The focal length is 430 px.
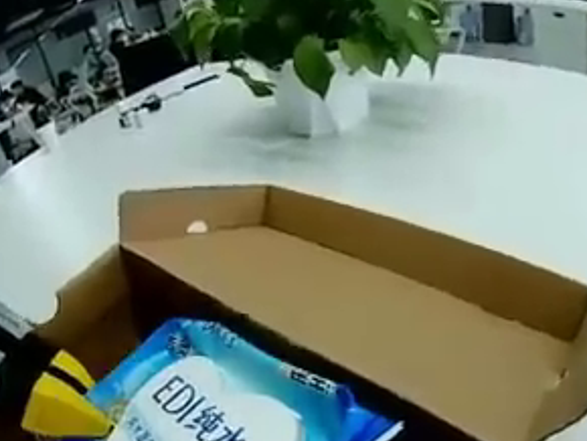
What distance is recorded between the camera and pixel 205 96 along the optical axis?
1091 mm

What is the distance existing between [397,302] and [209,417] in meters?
0.141

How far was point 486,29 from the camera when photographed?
3927mm

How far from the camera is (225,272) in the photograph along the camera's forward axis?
0.266 metres

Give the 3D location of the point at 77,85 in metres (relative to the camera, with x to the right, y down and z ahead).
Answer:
(-2.947, -1.990, 5.205)

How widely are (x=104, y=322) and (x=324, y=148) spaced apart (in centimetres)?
38.6

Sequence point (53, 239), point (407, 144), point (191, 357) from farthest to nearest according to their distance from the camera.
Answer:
point (53, 239)
point (407, 144)
point (191, 357)

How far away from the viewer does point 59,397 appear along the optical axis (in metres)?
0.176

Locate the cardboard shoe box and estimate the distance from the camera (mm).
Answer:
[337, 314], 220 mm

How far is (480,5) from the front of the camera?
12.575 ft

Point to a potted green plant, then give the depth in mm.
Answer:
(310, 21), 497 mm

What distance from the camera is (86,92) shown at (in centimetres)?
508.1

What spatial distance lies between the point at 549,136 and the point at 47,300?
2.197ft

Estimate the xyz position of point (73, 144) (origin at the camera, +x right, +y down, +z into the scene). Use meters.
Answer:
(-0.651, -0.253, 1.152)

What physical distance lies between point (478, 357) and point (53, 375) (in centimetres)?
22.4

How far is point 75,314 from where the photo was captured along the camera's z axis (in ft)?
0.924

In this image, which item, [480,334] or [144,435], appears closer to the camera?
[144,435]

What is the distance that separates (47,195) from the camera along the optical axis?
2.655 ft

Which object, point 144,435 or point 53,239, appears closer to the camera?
point 144,435
